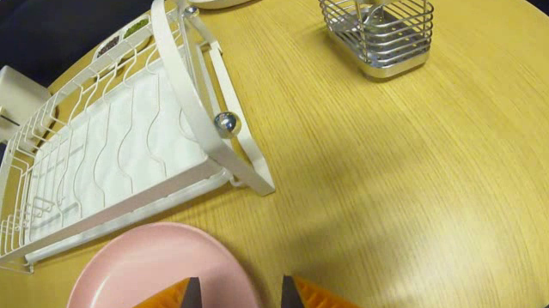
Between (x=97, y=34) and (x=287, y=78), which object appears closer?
(x=287, y=78)

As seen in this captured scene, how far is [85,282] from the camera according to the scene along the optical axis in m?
0.196

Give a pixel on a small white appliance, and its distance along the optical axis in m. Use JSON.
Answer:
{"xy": [6, 101], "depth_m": 0.330}

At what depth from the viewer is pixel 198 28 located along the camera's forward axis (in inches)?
11.65

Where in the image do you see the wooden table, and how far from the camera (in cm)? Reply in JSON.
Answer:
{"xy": [414, 177], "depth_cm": 17.4}

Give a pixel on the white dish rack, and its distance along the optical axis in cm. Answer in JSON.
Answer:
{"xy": [113, 147], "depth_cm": 30.1}

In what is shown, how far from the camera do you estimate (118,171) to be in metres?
0.278

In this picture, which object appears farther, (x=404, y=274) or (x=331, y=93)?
(x=331, y=93)

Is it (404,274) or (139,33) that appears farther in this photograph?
(139,33)

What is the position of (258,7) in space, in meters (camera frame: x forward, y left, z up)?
(0.355, 0.017, 0.244)

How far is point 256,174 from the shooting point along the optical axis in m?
0.171

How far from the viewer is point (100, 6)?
0.517m

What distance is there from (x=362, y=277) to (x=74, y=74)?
2.323ft

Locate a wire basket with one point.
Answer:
(375,18)

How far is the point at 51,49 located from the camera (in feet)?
1.749

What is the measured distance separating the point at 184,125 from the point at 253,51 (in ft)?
0.428

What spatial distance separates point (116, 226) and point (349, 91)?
0.851 feet

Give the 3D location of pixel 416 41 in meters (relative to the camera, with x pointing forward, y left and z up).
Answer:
(0.186, -0.114, 0.102)

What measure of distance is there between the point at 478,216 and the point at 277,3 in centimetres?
37.2

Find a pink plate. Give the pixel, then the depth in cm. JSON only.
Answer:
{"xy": [148, 280], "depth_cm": 19.2}

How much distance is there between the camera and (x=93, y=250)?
24.4 centimetres

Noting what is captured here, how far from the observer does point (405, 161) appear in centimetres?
18.1
